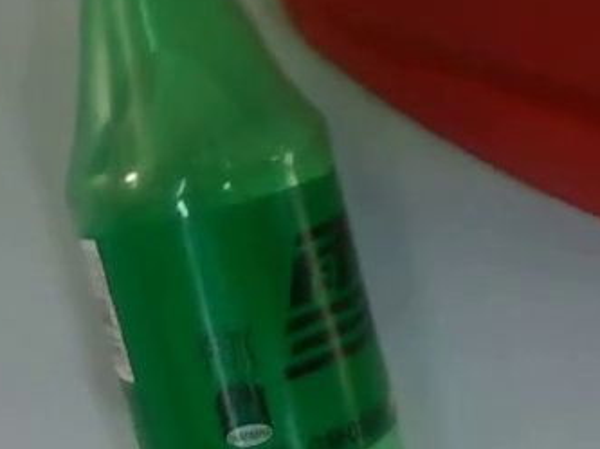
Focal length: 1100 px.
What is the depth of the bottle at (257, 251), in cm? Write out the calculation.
Physical span ≈ 5.7 cm
Opposite edges: (97, 291), (349, 229)
Span in the image = √((349 - 97)² + (291 - 229)²) = 260 px
Distance = focal length · physical span / span in the image = 1100 · 5.7 / 260 = 24.1 cm
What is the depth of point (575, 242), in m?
0.303
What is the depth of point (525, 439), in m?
0.306
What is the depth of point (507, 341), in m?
0.303
